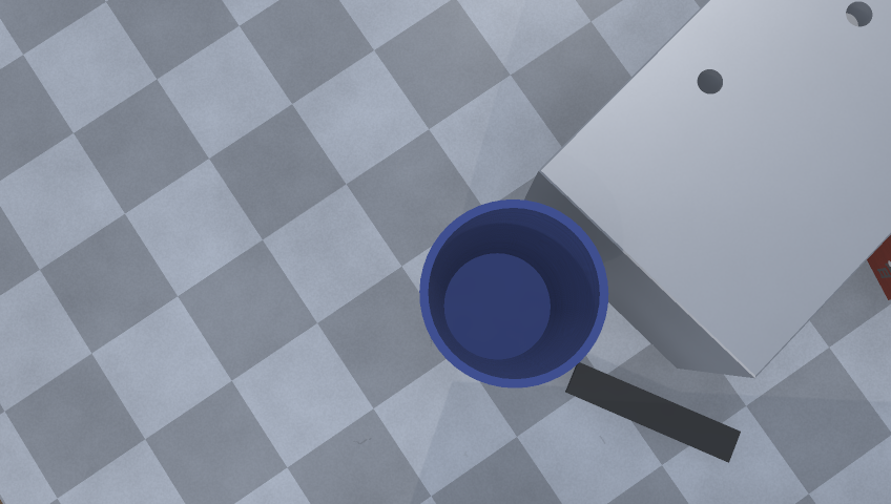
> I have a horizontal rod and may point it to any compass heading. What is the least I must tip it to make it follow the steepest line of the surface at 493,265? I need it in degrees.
0
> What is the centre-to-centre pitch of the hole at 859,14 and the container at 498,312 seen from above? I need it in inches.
5
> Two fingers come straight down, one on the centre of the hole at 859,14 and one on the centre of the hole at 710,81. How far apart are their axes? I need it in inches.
2
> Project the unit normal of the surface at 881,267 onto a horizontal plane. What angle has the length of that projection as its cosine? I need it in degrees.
0
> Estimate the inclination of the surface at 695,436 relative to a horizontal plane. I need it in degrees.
0
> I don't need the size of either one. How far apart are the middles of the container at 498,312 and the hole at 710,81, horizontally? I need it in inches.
3
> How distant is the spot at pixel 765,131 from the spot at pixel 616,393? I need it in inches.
4
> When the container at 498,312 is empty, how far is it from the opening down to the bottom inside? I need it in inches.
3
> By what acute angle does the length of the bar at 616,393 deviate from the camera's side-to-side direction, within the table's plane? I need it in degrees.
23
